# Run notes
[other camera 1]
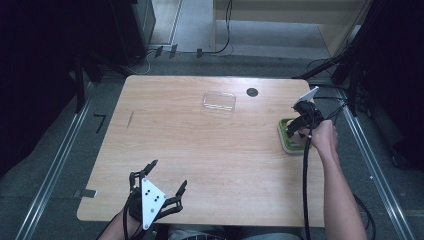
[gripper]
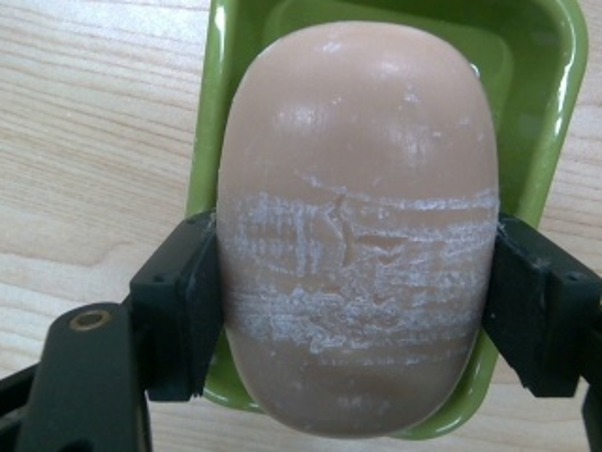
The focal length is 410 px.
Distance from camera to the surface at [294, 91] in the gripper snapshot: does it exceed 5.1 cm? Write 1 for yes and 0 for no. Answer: 1
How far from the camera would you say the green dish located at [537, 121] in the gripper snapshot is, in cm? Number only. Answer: 10.4
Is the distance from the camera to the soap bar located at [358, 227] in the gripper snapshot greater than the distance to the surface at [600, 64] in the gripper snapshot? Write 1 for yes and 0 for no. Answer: 0
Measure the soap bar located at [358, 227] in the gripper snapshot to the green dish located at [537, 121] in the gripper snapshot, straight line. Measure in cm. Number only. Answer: 6.8
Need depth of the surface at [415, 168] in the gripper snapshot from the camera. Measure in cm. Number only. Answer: 6.9
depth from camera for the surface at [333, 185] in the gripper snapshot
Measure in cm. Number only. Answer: 6.9
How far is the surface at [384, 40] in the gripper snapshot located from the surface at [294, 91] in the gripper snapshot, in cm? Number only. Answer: 1.8
